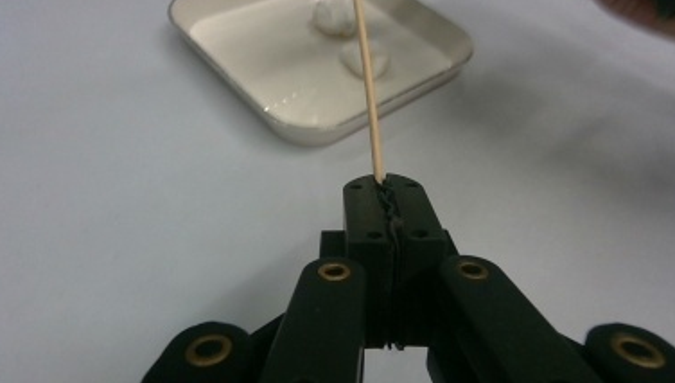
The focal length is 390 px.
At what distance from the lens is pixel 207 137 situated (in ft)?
0.67

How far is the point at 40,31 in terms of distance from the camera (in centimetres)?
24.3

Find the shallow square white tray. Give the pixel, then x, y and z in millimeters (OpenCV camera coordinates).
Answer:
[234,47], at (-65, -91, 248)

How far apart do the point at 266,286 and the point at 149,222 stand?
0.198ft

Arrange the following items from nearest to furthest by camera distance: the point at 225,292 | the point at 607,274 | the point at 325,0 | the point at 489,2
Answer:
the point at 225,292, the point at 607,274, the point at 325,0, the point at 489,2

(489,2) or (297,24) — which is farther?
(489,2)

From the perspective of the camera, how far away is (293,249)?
16.9cm

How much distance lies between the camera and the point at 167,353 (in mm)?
57

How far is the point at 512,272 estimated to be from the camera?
17.2 centimetres

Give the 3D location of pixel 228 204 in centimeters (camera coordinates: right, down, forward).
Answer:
(-5.0, 0.6, 18.0)

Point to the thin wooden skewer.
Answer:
[367, 80]

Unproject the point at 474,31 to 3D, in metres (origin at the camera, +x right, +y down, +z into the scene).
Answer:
(0.102, -0.119, 0.289)

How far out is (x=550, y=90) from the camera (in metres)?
0.25

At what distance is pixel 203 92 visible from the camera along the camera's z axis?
0.22 meters

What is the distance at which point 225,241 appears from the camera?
168 millimetres

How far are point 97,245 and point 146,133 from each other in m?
0.07

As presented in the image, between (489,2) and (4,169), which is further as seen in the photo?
(489,2)

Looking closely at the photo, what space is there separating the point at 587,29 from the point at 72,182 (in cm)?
36.8

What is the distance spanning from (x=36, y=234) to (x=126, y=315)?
5.6cm
